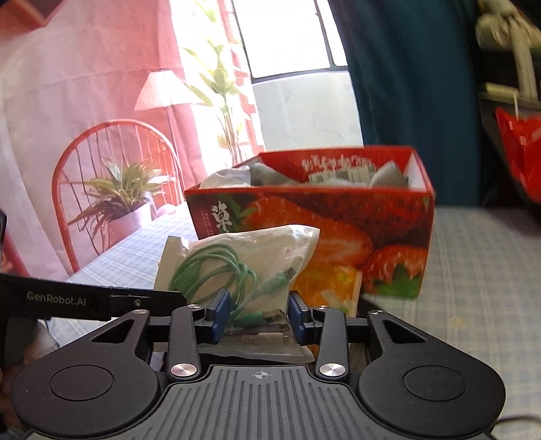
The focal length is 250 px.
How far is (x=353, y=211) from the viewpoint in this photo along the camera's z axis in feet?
0.766

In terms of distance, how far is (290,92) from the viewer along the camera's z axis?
1.783 metres

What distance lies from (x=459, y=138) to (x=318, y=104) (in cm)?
167.6

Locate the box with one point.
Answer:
[325,223]

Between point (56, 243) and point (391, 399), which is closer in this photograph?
point (391, 399)

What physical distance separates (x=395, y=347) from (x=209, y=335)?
2.63 inches

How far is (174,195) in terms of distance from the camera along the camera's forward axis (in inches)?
29.50

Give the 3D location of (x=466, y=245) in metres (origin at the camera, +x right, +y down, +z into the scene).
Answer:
(0.325, 0.011, 0.298)

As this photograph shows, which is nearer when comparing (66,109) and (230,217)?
(230,217)

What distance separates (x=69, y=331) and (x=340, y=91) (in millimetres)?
2133

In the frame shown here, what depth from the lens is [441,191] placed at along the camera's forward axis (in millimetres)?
434

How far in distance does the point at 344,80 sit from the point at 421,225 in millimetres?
1966

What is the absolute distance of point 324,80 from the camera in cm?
168.0

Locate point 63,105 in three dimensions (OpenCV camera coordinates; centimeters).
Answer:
(-45.6, -30.9, 39.4)

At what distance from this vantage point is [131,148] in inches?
23.28

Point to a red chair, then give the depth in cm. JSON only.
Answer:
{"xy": [58, 191], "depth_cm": 43.7}

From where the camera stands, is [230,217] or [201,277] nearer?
[201,277]

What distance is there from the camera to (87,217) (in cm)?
51.4

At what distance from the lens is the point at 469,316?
196mm
